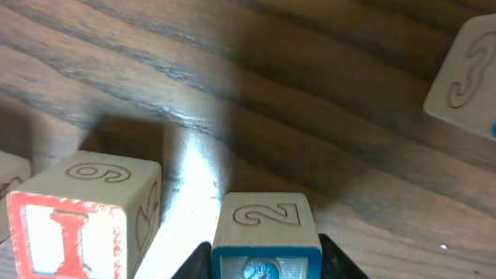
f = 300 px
Along the gripper frame's vertical axis, how far is the block at [85, 207] from where the gripper points?
Options: up by 0.029 meters | down by 0.029 meters
up by 0.029 meters

What's the lateral misalignment of the block at [85, 207] relative to the jaws?
Options: left by 0.042 meters | right by 0.042 meters
left by 0.042 meters

